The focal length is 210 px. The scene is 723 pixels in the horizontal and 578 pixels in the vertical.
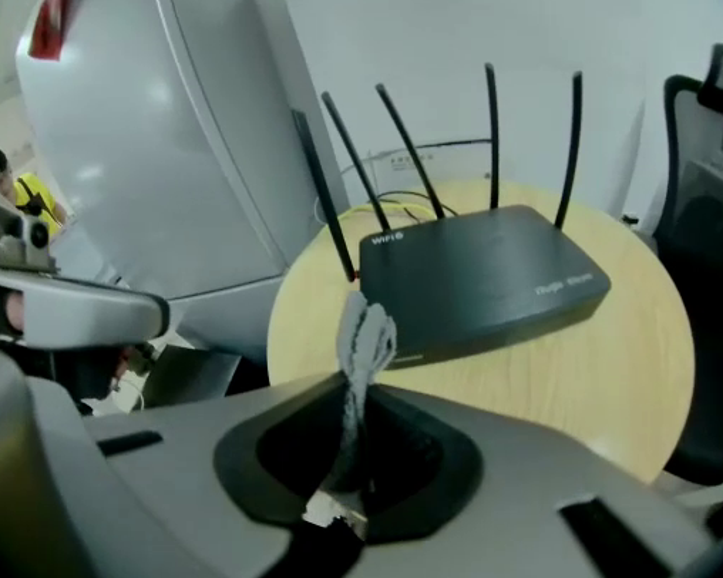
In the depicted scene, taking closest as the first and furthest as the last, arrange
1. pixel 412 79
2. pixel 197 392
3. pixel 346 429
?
pixel 346 429
pixel 412 79
pixel 197 392

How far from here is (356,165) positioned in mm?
235

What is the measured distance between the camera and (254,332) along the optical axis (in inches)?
21.36

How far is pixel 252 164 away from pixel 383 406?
0.452 meters

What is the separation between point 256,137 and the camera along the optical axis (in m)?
0.367

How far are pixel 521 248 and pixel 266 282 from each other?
428mm

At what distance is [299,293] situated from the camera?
312 millimetres

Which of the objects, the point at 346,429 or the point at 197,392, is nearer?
the point at 346,429

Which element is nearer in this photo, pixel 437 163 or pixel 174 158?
pixel 174 158

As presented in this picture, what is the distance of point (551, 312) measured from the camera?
0.150m

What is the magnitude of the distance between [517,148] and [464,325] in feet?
1.759

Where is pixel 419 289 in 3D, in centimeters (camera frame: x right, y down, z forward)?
(5.5, 0.1, 20.4)

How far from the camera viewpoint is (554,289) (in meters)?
0.159

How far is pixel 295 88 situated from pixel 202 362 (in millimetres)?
933

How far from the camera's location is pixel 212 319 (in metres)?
0.516

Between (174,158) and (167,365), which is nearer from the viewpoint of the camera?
(174,158)

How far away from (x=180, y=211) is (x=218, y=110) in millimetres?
188

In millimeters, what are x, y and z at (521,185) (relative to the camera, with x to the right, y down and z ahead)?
(355, -217, 377)

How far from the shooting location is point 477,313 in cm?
17.0

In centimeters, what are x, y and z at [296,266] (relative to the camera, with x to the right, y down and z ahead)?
(-11.3, -3.7, 36.4)

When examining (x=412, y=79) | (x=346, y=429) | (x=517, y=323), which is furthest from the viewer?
(x=412, y=79)

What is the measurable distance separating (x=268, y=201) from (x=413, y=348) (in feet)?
1.334

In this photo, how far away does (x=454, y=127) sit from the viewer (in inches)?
15.95
